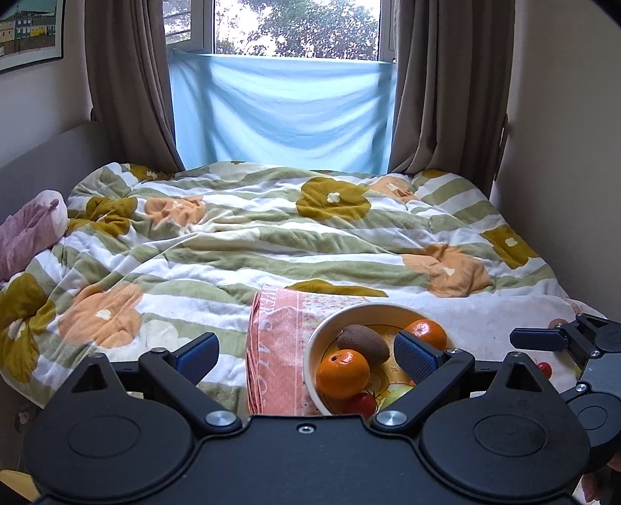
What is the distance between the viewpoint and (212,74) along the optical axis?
3.851 ft

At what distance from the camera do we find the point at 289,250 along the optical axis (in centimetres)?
84.1

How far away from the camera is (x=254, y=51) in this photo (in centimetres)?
113.9

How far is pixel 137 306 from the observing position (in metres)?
0.66

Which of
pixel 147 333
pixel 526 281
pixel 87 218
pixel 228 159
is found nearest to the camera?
pixel 147 333

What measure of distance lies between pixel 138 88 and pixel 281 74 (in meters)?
0.71

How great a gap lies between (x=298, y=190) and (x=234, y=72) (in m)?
0.78

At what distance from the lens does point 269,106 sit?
130.7cm

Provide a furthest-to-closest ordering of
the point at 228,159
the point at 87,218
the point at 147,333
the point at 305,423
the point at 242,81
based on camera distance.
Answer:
1. the point at 228,159
2. the point at 242,81
3. the point at 87,218
4. the point at 147,333
5. the point at 305,423

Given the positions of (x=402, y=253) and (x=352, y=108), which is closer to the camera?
(x=402, y=253)

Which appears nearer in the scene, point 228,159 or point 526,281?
point 526,281

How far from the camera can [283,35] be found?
1094 millimetres

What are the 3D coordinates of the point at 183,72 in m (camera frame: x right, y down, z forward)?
(-0.640, -1.021, 1.145)

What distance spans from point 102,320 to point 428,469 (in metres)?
0.78

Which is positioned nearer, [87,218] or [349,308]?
[349,308]

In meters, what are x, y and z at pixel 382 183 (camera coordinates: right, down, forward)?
(0.334, -0.379, 1.202)

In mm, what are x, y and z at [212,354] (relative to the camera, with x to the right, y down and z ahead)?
(-46, 41, 131)

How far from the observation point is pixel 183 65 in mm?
1115

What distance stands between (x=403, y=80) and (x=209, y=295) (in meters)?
1.21

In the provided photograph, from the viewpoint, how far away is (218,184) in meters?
1.16

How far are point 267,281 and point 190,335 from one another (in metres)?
0.24

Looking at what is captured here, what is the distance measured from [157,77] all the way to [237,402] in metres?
1.42

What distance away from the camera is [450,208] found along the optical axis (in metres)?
1.08
